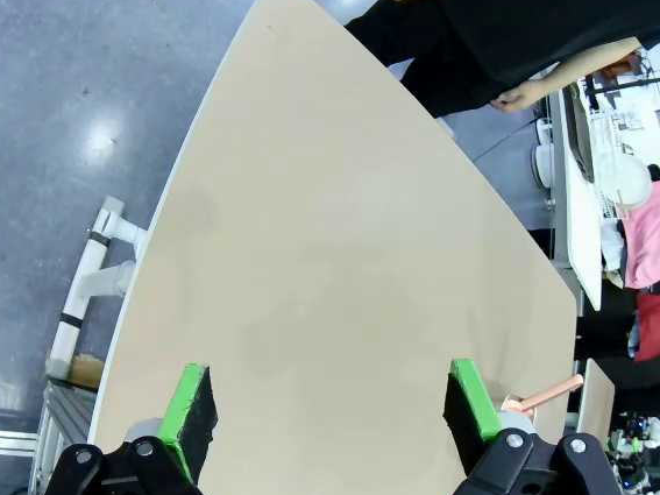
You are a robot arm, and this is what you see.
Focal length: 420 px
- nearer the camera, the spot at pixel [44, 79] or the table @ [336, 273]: table @ [336, 273]
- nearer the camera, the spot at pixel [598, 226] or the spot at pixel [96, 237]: spot at pixel [96, 237]
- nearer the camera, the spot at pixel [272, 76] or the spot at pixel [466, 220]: spot at pixel [272, 76]
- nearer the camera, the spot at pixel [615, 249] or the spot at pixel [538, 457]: spot at pixel [538, 457]
